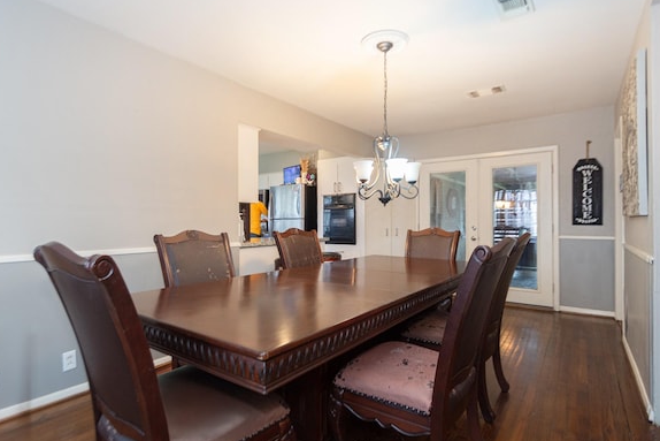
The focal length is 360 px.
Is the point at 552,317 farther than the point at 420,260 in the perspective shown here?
Yes

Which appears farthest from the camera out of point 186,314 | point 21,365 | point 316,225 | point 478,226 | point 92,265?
point 316,225

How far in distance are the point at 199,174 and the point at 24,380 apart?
1.70m

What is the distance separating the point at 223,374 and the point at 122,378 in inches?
9.5

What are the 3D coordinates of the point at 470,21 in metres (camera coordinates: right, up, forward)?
(0.90, 1.28, 2.27)

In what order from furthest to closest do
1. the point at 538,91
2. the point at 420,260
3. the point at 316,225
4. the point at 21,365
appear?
1. the point at 316,225
2. the point at 538,91
3. the point at 420,260
4. the point at 21,365

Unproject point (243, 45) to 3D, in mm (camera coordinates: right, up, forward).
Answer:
(-631, 1278, 2607)

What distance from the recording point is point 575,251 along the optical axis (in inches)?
162

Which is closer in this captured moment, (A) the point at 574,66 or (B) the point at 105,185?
(B) the point at 105,185

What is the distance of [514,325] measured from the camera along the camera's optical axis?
12.0 ft

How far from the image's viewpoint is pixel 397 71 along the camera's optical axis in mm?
3028

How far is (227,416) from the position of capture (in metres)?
1.06

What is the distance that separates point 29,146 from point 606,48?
3.94 meters

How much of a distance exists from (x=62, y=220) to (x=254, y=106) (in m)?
1.88

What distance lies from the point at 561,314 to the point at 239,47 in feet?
14.1

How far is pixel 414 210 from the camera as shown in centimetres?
523

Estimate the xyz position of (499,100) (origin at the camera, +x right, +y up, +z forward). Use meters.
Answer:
(1.79, 1.26, 3.73)

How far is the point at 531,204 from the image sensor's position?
4404 mm

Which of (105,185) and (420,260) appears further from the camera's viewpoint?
(420,260)

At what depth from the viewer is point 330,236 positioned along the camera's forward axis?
18.2 ft

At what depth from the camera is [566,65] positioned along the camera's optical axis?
114 inches

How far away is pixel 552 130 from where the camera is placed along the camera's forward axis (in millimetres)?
4224

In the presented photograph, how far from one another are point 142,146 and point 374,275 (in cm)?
189
